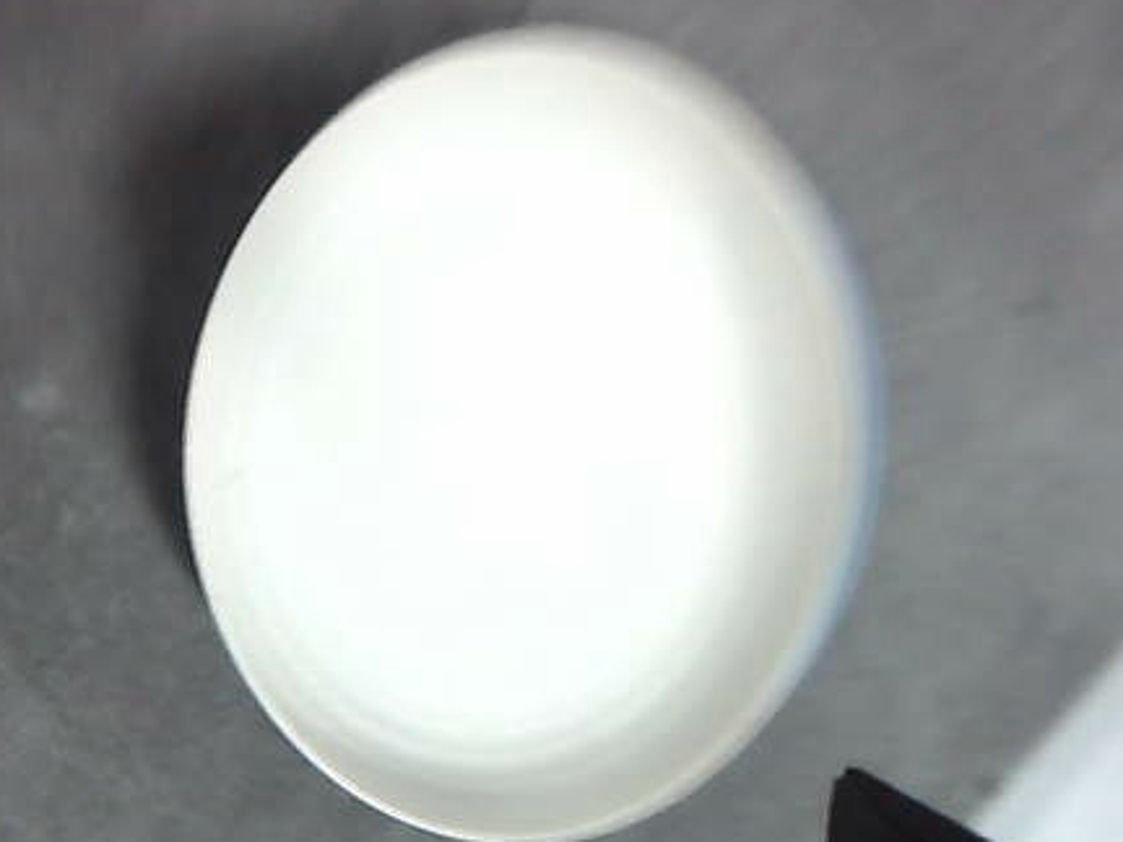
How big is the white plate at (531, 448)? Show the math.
True size ≈ 20.4 cm
Edges: (277, 184), (784, 692)
Size in the image = √((784 − 277)² + (692 − 184)²) = 718 px
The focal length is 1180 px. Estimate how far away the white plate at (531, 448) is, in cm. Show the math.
Distance = focal length × true size ÷ size in the image = 1180 × 20.4 ÷ 718 = 33.5 cm
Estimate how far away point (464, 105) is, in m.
0.307
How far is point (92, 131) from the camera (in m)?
0.300
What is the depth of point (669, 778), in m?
0.337
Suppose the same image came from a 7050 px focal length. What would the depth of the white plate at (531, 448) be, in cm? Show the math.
Distance = focal length × true size ÷ size in the image = 7050 × 20.4 ÷ 718 = 200.3 cm
